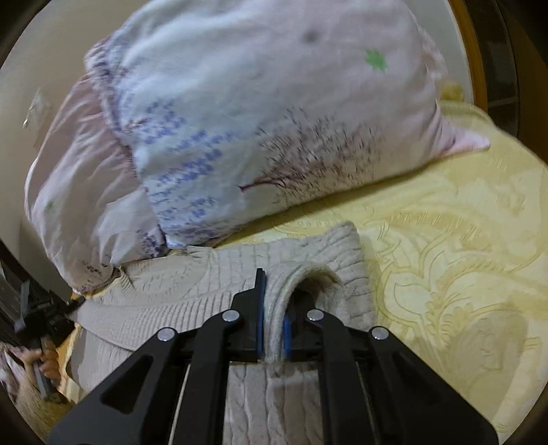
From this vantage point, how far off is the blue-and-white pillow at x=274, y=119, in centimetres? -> Its depth is about 16.1 cm.
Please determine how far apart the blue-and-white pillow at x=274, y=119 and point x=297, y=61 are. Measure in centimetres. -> Somewhere around 5.6 cm.
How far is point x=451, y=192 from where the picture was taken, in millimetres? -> Roughly 151 mm.
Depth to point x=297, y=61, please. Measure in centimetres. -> Point x=297, y=61 sits about 13.4 cm away.
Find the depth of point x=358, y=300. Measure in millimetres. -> Approximately 113 mm.
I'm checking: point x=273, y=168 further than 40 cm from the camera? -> No.
